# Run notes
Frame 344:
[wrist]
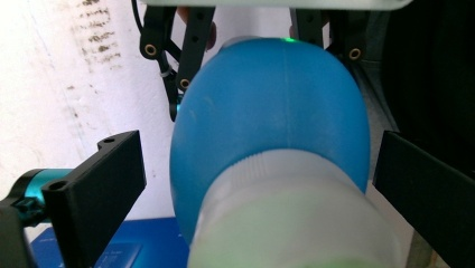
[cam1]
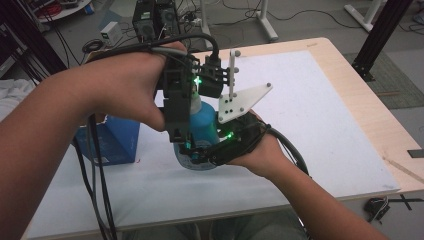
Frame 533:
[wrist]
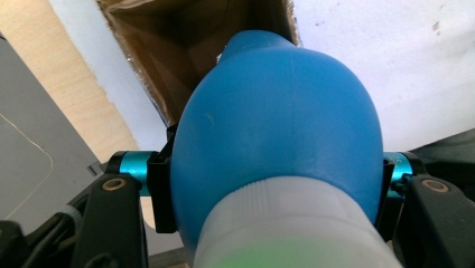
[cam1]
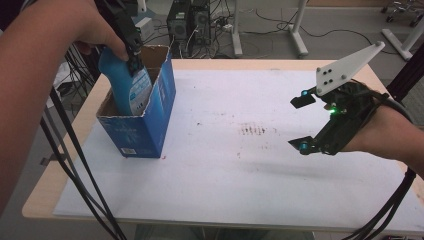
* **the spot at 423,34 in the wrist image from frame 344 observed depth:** 28.7 centimetres
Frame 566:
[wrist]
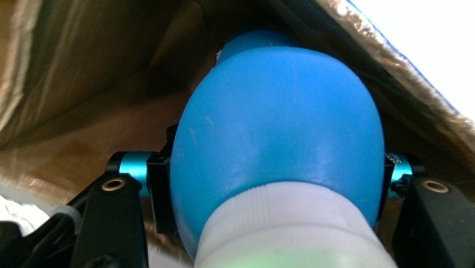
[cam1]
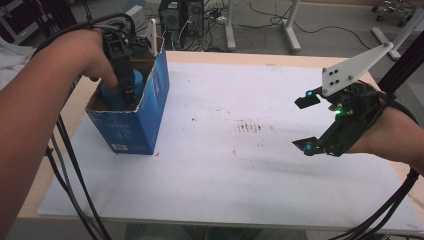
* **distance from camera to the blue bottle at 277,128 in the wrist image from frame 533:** 6.4 centimetres
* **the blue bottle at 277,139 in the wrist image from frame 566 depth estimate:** 6.2 centimetres
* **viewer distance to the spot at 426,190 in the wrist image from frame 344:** 7.6 centimetres
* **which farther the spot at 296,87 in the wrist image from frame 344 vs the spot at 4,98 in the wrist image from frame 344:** The spot at 4,98 in the wrist image from frame 344
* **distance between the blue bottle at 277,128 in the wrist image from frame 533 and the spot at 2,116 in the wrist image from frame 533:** 138.9 centimetres
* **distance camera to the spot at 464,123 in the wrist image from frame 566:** 6.6 centimetres
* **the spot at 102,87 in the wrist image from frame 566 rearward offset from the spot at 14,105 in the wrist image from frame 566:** 6.1 centimetres
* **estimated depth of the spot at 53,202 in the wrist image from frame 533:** 120.1 centimetres
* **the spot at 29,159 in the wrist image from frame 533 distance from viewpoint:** 110.6 centimetres
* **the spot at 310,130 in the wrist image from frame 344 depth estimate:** 7.6 centimetres
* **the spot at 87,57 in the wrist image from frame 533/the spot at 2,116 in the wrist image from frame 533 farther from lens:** The spot at 2,116 in the wrist image from frame 533
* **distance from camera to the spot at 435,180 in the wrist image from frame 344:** 7.3 centimetres
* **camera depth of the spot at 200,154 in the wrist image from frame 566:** 6.7 centimetres
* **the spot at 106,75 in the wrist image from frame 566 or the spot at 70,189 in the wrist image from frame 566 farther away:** The spot at 106,75 in the wrist image from frame 566
